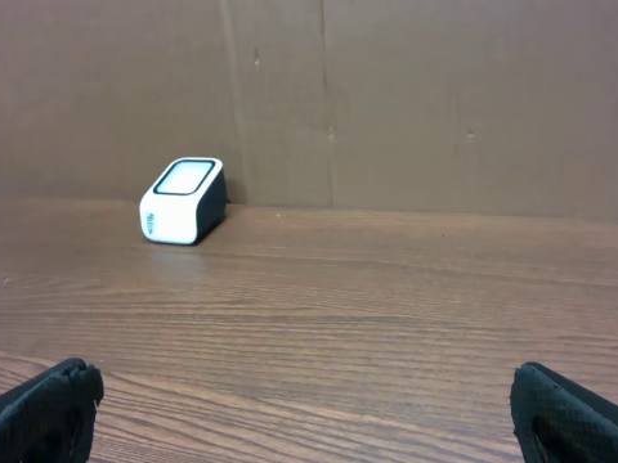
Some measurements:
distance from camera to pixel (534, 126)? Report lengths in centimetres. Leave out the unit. 52.9
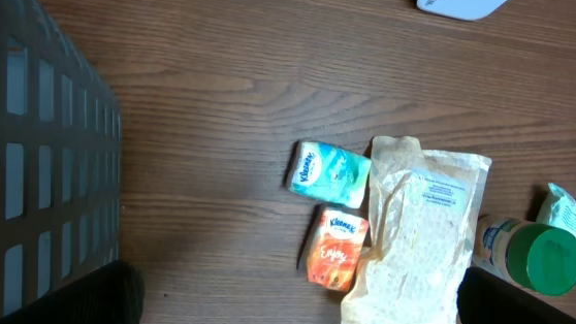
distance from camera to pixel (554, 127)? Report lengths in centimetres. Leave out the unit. 40.8
